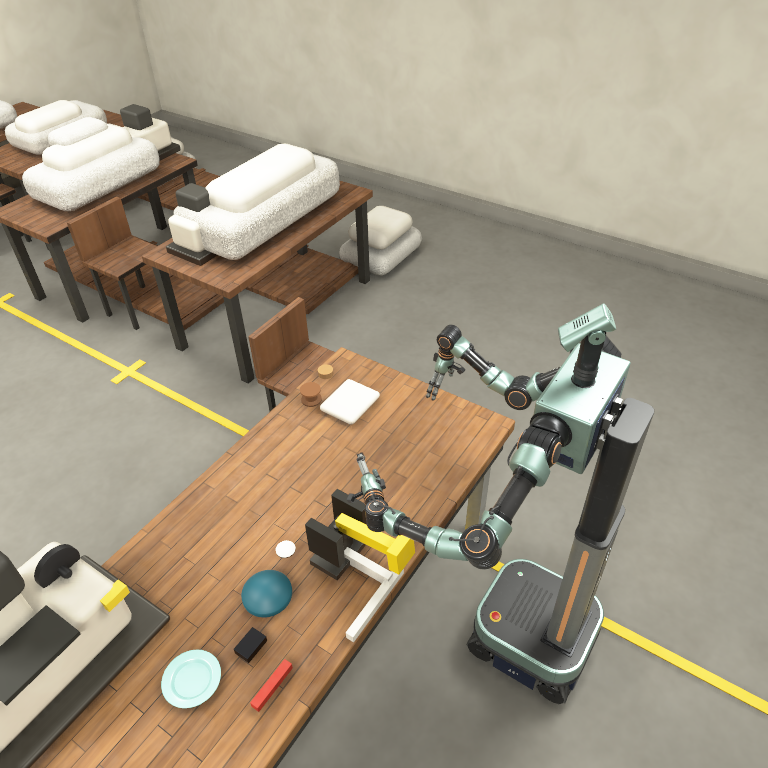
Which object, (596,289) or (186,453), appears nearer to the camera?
(186,453)

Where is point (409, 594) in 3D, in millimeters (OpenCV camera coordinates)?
(118, 976, 3158)

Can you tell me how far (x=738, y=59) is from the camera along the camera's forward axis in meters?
4.101

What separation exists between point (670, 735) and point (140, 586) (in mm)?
2112

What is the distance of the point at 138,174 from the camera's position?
186.36 inches

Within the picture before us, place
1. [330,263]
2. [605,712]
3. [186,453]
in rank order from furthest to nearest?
[330,263] > [186,453] > [605,712]

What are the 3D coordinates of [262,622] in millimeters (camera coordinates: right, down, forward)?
(-398, 782, 2232)

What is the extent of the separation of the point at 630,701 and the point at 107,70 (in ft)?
22.489

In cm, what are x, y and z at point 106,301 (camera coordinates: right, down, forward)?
(-191.7, -57.0, 470.7)

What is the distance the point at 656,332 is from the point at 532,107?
1.887 metres

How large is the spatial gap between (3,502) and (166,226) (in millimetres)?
2848

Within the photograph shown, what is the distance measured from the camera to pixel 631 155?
4.789 metres

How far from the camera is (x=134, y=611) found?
7.339ft

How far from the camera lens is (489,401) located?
408.9 centimetres

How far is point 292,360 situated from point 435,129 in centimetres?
284.4

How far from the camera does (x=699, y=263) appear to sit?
4.926 m

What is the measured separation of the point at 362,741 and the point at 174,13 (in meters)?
6.428

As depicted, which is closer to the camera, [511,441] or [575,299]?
[511,441]

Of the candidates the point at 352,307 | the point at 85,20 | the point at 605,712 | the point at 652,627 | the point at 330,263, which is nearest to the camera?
the point at 605,712

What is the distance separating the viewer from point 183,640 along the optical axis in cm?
219.2

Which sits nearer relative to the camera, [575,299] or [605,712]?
[605,712]

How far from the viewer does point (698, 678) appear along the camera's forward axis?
2.849 metres

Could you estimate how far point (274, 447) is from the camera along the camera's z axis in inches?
110.17
